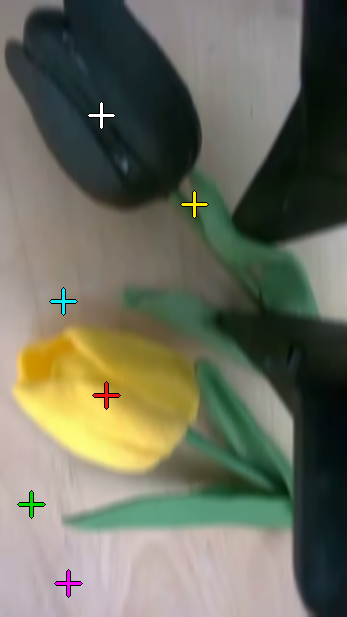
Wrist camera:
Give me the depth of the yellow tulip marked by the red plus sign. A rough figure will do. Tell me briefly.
0.06 m.
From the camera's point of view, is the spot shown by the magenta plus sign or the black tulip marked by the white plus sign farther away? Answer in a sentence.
The spot shown by the magenta plus sign is more distant.
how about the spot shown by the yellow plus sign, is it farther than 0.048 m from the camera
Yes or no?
Yes
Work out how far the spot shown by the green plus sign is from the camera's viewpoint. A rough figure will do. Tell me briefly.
About 0.09 m from the camera.
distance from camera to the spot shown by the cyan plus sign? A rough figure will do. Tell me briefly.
About 0.09 m.
